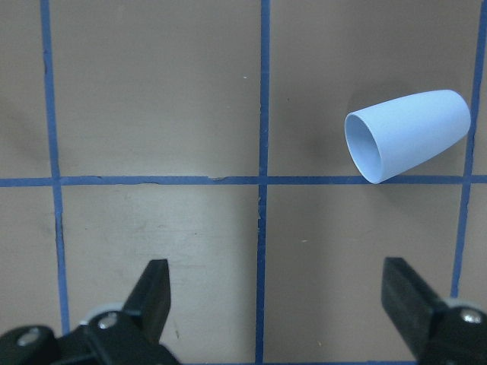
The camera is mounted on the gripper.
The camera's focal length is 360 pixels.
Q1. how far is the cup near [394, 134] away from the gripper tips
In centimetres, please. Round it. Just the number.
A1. 23

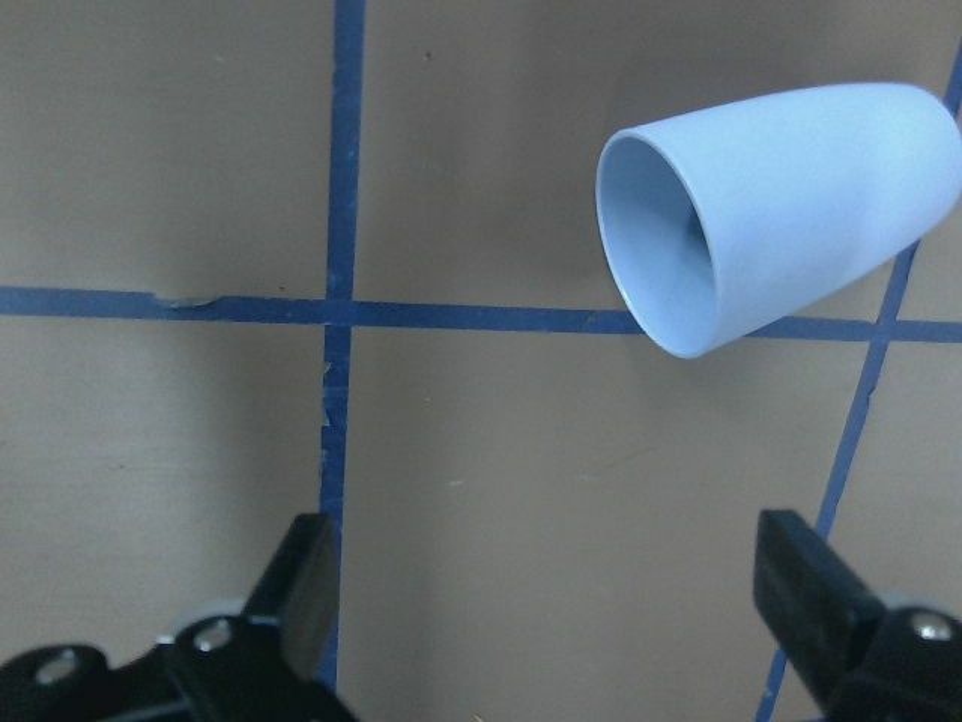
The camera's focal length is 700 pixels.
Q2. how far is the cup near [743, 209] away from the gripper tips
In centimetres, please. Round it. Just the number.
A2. 12

